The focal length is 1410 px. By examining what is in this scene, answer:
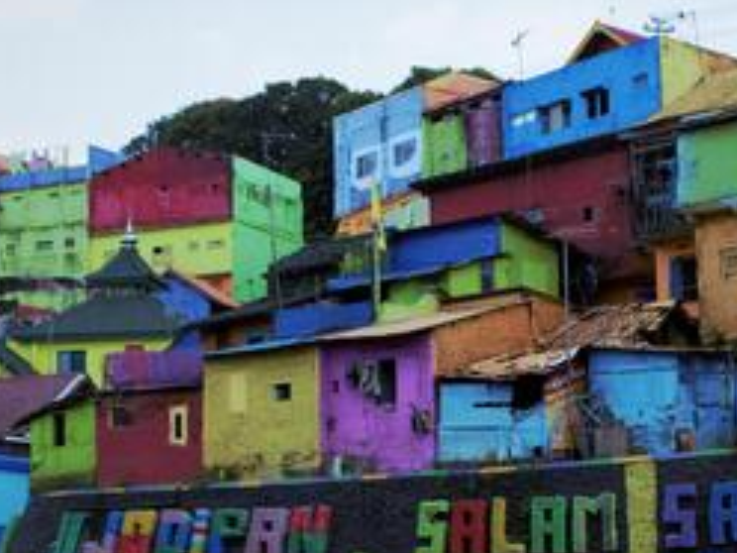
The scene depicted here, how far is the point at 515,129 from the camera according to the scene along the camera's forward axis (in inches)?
2048

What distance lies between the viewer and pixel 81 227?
73777 mm

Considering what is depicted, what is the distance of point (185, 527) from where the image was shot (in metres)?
32.5

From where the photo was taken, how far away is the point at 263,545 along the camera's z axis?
30.9 metres

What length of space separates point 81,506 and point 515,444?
35.3ft

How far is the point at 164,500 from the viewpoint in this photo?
1317 inches

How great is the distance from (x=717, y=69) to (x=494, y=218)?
12.8 meters

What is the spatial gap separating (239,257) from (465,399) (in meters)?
36.1

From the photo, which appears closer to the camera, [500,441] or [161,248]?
[500,441]

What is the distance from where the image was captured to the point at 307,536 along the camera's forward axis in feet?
98.6

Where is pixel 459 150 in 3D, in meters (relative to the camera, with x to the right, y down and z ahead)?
(3.59, -4.96, 55.49)

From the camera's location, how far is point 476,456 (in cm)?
3403

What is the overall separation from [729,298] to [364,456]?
10.1 metres

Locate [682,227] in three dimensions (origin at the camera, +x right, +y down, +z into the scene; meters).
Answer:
(8.47, -1.33, 37.62)

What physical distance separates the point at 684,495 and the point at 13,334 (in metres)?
44.8

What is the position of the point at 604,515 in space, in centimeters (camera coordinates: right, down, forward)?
(442, 448, 2611)

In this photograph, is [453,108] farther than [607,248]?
Yes

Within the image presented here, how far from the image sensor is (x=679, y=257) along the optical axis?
38572 mm

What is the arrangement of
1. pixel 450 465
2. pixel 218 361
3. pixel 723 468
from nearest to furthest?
1. pixel 723 468
2. pixel 450 465
3. pixel 218 361

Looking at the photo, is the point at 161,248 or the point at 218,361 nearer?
the point at 218,361

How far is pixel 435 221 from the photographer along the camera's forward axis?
1957 inches

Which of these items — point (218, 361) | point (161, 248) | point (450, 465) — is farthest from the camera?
point (161, 248)

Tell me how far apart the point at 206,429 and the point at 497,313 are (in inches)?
353
